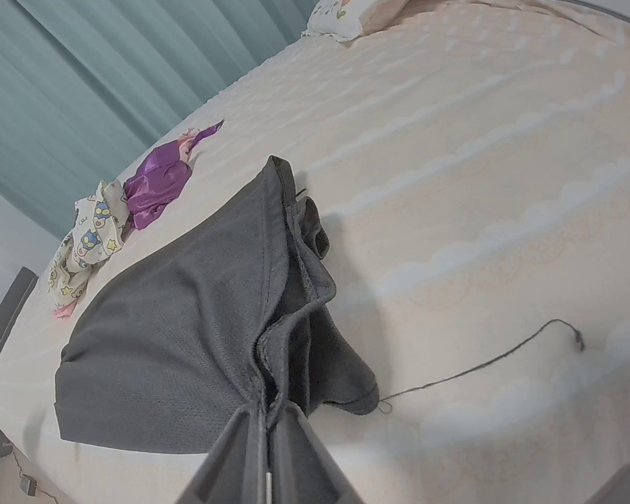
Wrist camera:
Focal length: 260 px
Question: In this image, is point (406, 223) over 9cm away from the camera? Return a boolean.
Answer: true

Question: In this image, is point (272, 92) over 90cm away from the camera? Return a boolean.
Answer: false

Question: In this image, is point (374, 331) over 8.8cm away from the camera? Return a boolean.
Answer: true

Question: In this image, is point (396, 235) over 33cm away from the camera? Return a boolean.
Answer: false

